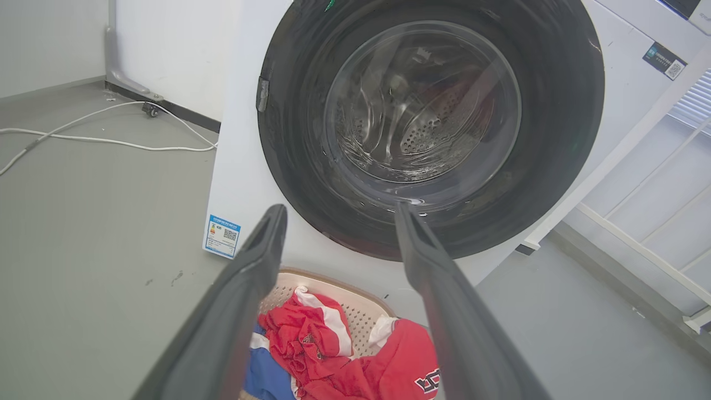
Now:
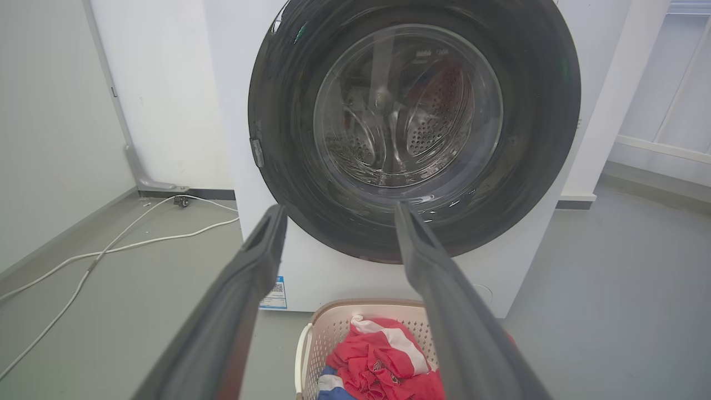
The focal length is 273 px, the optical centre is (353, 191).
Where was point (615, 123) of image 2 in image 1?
[583, 191]
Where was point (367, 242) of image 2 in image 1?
[337, 222]
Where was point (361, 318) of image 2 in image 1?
[305, 290]
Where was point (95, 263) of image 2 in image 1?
[35, 143]
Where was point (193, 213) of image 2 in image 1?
[160, 126]
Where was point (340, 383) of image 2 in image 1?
[266, 345]
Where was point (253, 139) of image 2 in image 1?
[263, 79]
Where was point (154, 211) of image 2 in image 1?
[117, 110]
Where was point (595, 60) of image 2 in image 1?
[604, 134]
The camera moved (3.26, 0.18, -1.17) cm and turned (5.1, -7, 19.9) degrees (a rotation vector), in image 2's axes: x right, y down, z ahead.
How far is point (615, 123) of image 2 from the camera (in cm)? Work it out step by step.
In image 1: (583, 191)
Lens distortion: too large to triangulate
Estimated depth ≈ 101.8 cm
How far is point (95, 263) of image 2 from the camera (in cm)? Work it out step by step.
In image 1: (35, 143)
Lens distortion: too large to triangulate
Estimated depth ≈ 83.4 cm
